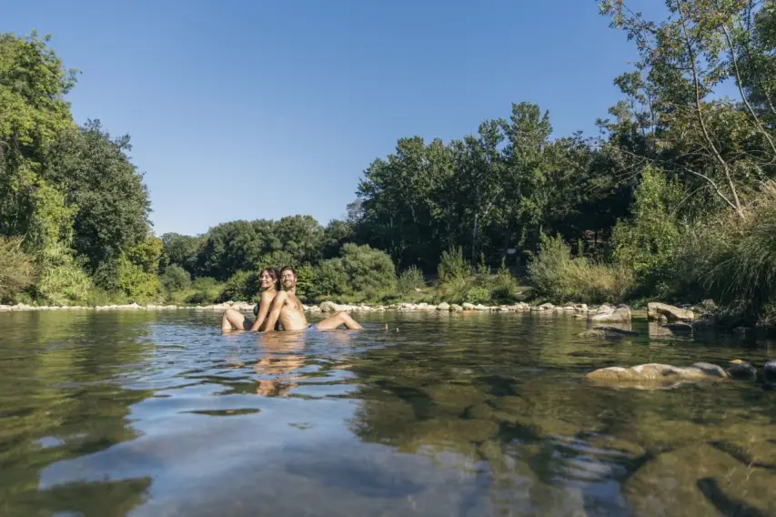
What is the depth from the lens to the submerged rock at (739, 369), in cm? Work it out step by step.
Edge pixels: (726, 368), (756, 371)
True size parallel to the image plane ≈ 26.7 cm
Size in pixels = sqrt((756 - 726)^2 + (371 - 368)^2) = 30 px
Focal length ≈ 520 px
Depth = focal length * true size / size in pixels = 520 * 26.7 / 30 = 462.8 cm
